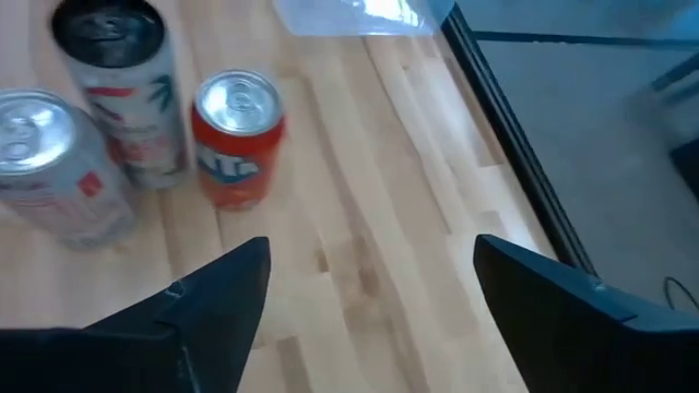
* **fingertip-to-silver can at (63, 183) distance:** 19 centimeters
